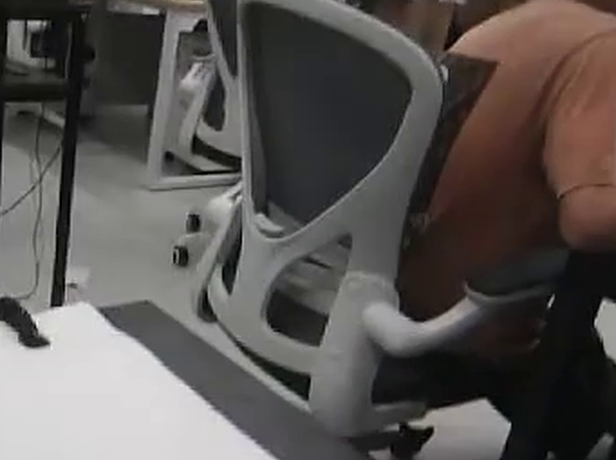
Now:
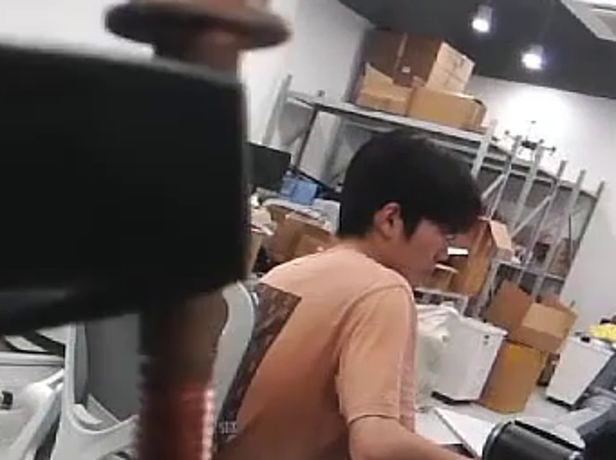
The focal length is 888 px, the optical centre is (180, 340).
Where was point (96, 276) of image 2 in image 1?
moved
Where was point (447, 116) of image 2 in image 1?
out of view
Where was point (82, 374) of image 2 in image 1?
[260, 181]
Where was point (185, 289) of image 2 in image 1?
moved
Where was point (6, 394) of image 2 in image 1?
[193, 216]
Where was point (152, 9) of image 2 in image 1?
moved
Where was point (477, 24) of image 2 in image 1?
out of view
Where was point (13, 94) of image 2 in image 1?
moved
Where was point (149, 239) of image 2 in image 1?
moved
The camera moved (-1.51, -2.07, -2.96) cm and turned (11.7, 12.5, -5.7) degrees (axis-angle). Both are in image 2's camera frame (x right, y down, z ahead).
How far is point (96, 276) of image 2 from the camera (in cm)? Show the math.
Match in image 1: it moved, so can't triangulate
Estimated depth ≈ 8.7 cm
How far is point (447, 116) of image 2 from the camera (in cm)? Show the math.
Match in image 1: out of view, so can't triangulate
Estimated depth ≈ 640.1 cm
